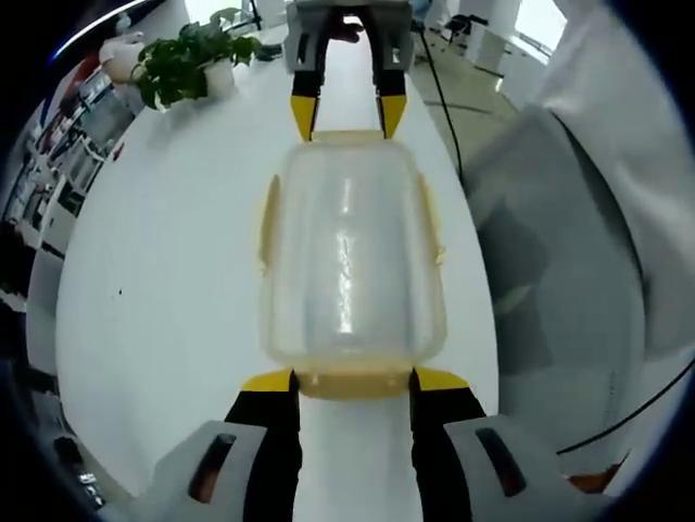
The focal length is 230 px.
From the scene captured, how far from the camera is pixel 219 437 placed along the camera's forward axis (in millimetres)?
46

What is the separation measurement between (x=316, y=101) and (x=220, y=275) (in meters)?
0.23

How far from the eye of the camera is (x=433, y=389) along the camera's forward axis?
80 mm

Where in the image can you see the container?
[350,256]

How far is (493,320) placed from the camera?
0.24 meters

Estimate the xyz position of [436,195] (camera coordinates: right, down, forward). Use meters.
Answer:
(0.115, -0.093, 0.298)

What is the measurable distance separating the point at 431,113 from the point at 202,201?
1.93 m

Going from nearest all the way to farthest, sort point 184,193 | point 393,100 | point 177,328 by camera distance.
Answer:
point 393,100, point 177,328, point 184,193

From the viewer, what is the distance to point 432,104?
5.321 feet

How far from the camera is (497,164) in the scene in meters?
0.26

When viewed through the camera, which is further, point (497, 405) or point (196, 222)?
point (196, 222)

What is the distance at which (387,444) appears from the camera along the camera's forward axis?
190 mm

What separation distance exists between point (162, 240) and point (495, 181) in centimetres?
52.6

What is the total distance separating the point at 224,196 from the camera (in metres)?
0.31

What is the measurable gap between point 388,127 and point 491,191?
7.96 inches

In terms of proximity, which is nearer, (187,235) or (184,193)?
(187,235)

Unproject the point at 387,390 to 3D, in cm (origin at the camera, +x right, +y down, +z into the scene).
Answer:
(1.8, 6.8, 10.8)

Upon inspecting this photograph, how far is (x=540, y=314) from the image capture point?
8.00 inches
